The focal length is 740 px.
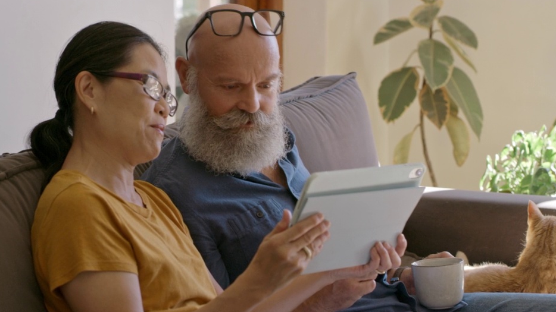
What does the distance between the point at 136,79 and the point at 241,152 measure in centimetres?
41

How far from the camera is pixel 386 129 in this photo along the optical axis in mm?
4336

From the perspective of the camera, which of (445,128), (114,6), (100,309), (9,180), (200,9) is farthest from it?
(445,128)

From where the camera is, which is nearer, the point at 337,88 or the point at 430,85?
the point at 337,88

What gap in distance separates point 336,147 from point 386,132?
2115 millimetres

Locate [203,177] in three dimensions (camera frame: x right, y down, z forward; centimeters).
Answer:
(-17, 5, 164)

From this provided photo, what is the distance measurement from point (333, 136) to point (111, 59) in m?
1.08

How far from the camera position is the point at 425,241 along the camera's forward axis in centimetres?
231

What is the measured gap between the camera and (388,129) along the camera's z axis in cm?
435

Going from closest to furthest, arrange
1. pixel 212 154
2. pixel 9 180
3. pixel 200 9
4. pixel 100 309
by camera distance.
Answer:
pixel 100 309 < pixel 9 180 < pixel 212 154 < pixel 200 9

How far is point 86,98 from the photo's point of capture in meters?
1.31

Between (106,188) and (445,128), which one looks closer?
(106,188)

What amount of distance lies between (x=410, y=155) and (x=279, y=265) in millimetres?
3277

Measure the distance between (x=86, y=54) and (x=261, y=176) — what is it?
0.57 meters

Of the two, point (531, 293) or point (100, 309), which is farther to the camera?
point (531, 293)

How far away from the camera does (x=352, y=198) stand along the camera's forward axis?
1183 millimetres

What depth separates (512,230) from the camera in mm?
2197

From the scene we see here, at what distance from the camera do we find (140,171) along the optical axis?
5.42ft

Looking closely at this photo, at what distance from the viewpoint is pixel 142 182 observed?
152 centimetres

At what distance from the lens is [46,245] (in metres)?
1.18

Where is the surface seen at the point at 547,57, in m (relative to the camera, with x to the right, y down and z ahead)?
(1.42, -0.51, 3.94)

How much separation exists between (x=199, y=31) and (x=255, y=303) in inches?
31.8

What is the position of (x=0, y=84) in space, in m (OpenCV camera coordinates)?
(-0.66, -0.17, 1.76)
